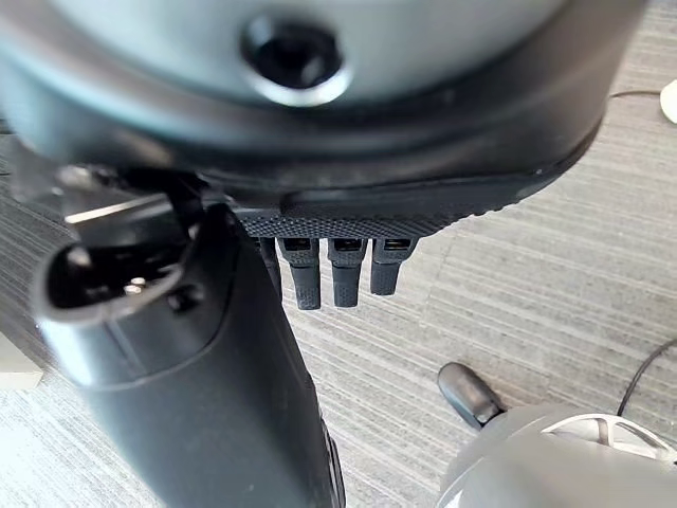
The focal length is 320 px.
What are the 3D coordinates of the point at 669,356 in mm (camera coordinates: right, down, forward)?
(545, 148, 512)

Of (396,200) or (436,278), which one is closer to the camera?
(396,200)

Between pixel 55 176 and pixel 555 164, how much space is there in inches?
3.49

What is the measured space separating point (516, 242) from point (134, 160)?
66.9 centimetres

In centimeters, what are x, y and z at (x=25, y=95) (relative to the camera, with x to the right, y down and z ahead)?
(-4.1, -2.3, 4.1)

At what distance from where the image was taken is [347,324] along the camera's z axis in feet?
2.25

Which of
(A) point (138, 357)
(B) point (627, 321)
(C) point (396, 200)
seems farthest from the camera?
(B) point (627, 321)

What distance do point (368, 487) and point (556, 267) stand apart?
21.51 inches

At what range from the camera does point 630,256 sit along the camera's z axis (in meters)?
0.55

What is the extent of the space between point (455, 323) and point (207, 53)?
63.3cm

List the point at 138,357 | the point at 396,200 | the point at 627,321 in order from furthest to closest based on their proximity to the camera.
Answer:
1. the point at 627,321
2. the point at 396,200
3. the point at 138,357

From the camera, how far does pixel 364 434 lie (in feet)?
2.09

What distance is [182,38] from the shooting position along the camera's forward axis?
4.0cm

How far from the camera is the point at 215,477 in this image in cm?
5.6

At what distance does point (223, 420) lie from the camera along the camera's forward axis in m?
0.05

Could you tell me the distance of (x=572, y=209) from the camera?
0.59 metres

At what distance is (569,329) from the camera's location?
1.811ft

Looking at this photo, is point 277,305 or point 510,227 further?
point 510,227

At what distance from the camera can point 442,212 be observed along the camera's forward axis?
0.07m

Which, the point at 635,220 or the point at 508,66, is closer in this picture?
the point at 508,66

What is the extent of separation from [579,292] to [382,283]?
560 millimetres

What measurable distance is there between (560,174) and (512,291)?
59.6 centimetres

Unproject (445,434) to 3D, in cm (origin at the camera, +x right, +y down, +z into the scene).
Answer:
(20.0, 30.9, 58.3)
